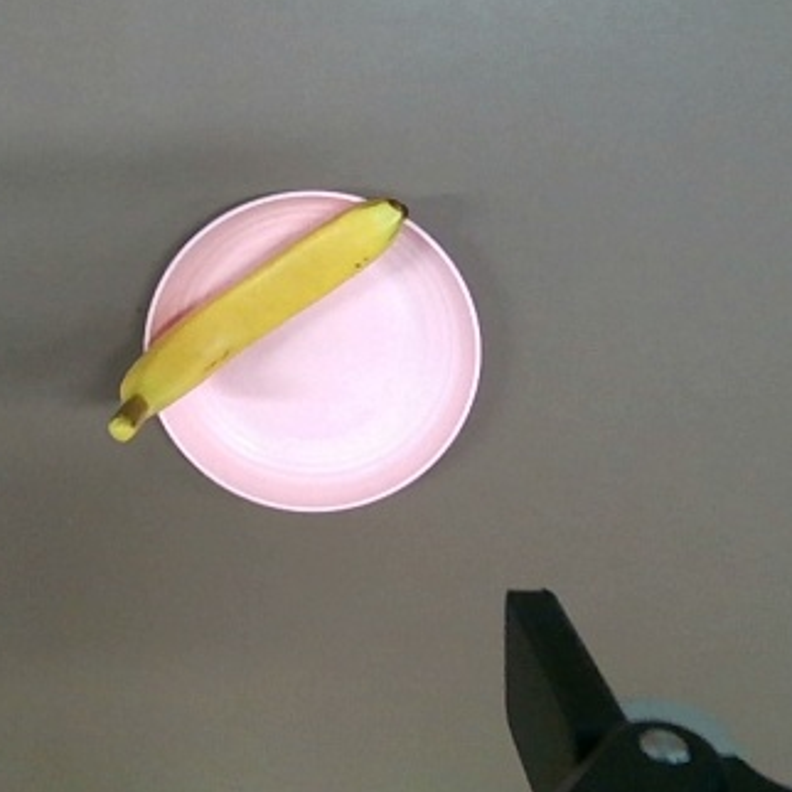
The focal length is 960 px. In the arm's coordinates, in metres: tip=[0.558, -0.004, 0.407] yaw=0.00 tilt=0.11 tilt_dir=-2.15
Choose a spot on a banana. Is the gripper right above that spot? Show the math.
Banana: at (323, 259)
Going straight down, the gripper lands at: (303, 234)
Offset right in the image ≈ 0.010 m
Offset up in the image ≈ -0.013 m
Image right, in the arm's axes = (cos(yaw), sin(yaw)) = (cos(0.00), sin(0.00)) = (1.000, 0.000)
Image up, in the arm's axes = (-sin(yaw), cos(yaw)) = (0.000, 1.000)
Move = offset right × image right + offset up × image up = 0.010 × (1.000, 0.000) + (-0.013) × (0.000, 1.000) = (0.010, -0.013) m
Goal = tip + move = (0.558, -0.004) + (0.010, -0.013) = (0.568, -0.017) m
Length of the move = √(0.010² + (-0.013)²) = 0.016 m
Lined up (within 0.02 m)? 0.016 < 0.02, so yes
